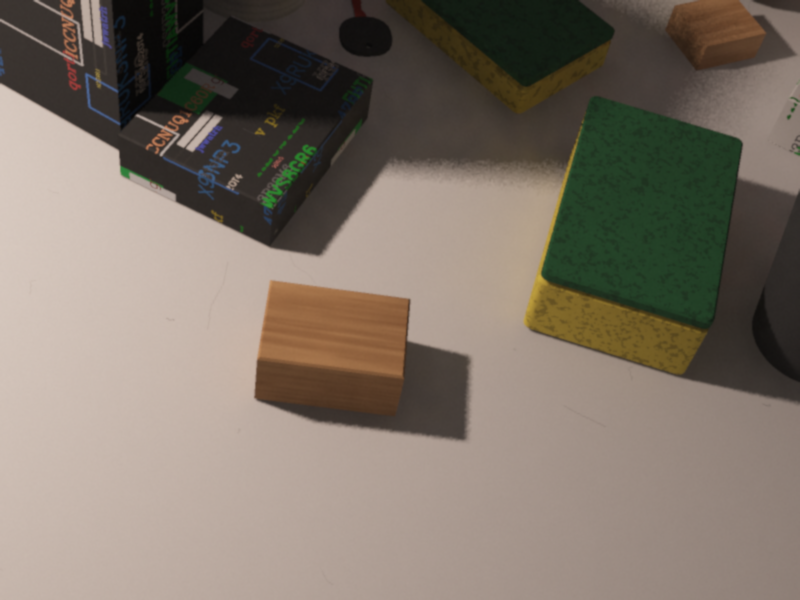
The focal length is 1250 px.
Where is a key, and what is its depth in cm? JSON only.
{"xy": [364, 34], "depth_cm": 62.3}
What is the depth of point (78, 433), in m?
0.474
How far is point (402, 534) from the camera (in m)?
0.467
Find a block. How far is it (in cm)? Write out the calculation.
Position in the image: (332, 348)
Edges: (260, 339), (405, 357)
Apparent size = √((405 − 260)² + (357 − 339)²) = 146 px
Physical size ≈ 5.6 cm
Depth = focal length × physical size ÷ apparent size = 1250 × 5.6 ÷ 146 = 47.9 cm
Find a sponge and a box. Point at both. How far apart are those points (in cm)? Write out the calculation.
Sponge: pixel (638, 236), depth ≈ 51.6 cm
Box: pixel (245, 129), depth ≈ 54.2 cm
Gap across the image ≈ 17.3 cm
Depth gap = 54.2 − 51.6 = 2.6 cm
Distance = √(gap across the image² + depth gap²) = √(17.3² + 2.6²) = 17.5 cm
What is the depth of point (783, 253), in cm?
50.2
